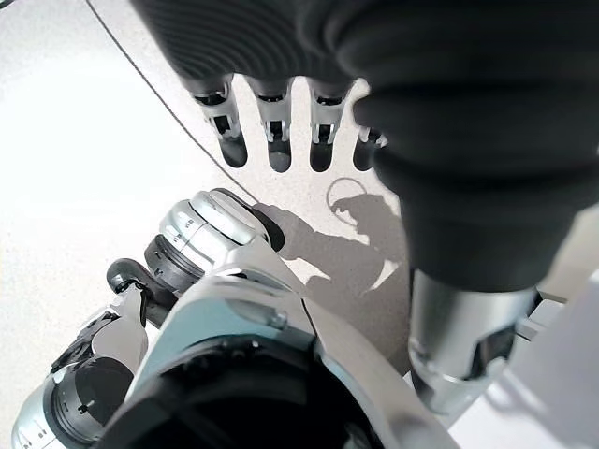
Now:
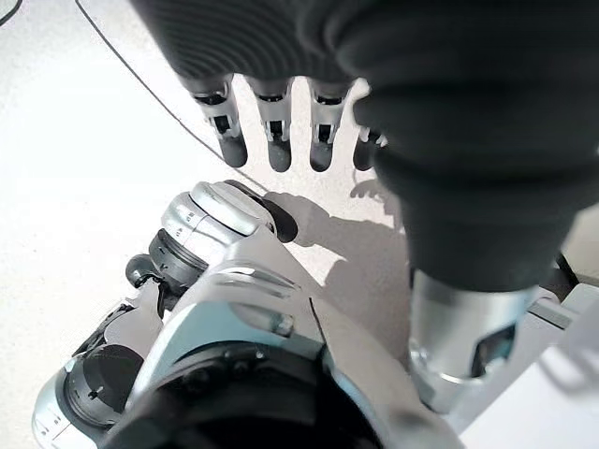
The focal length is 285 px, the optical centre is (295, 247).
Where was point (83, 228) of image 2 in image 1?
[64, 229]
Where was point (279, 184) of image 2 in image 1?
[269, 195]
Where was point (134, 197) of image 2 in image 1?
[121, 201]
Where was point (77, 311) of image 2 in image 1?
[49, 315]
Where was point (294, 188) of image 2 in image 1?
[282, 200]
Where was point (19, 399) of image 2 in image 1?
out of view
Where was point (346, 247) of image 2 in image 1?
[328, 262]
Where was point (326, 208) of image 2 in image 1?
[310, 222]
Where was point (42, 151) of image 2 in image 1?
[27, 147]
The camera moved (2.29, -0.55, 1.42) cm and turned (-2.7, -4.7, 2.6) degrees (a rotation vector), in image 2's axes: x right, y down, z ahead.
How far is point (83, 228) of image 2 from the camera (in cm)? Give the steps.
Same point in image 1: (64, 229)
Lens distortion: small
Corrected for the turn = (64, 229) rotated by (2.7, 4.7, -2.6) degrees = (99, 226)
Parallax in x = 99 - 83 = 16 px
Pixels from centre = 99 - 295 = -196 px
Depth = (focal length * move right - pixels from centre * move ahead) / parallax = (285 * 2.29 - (-196) * 1.42) / 16 = (652.65 - (-278.32)) / 16 = 930.97 / 16 = 58.2 cm
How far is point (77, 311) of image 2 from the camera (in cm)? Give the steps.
Same point in image 1: (49, 315)
Lens distortion: small
Corrected for the turn = (49, 315) rotated by (2.7, 4.7, -2.6) degrees = (92, 307)
Parallax in x = 92 - 77 = 15 px
Pixels from centre = 92 - 295 = -203 px
Depth = (focal length * move right - pixels from centre * move ahead) / parallax = (285 * 2.29 - (-203) * 1.42) / 15 = (652.65 - (-288.26)) / 15 = 940.91 / 15 = 62.7 cm
